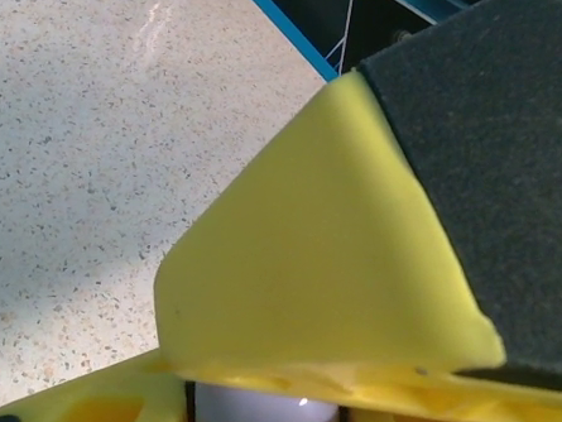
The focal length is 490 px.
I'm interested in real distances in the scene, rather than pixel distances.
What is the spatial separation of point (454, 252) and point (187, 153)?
0.353 m

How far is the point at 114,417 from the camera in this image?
7.2 centimetres

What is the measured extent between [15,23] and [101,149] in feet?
0.401

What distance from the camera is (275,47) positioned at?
1.941ft

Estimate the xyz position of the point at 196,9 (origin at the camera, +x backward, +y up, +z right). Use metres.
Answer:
(-0.524, 0.221, -0.093)

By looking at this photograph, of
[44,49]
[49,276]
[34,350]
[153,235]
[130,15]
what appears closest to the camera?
[34,350]

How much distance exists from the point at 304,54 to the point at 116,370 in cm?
62.1

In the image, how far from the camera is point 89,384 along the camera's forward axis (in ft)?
0.243

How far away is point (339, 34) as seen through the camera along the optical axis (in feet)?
2.179

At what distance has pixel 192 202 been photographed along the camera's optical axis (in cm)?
35.5

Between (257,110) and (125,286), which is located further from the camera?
(257,110)

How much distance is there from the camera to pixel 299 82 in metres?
0.573

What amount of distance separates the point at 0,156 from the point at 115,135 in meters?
0.083

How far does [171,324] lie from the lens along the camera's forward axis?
0.061 meters

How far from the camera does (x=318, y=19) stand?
2.200ft

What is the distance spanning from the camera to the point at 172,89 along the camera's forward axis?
16.44 inches

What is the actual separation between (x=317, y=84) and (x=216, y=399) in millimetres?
566

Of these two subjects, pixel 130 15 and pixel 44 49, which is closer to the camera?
pixel 44 49

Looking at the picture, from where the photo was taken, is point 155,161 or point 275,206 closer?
point 275,206

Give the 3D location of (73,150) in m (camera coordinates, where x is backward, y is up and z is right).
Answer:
(-0.315, 0.039, -0.136)

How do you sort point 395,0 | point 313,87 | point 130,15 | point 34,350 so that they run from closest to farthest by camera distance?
point 395,0 < point 34,350 < point 130,15 < point 313,87

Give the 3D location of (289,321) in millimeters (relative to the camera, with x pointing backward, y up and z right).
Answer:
(-50, -11, 1)

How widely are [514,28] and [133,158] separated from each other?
0.315m
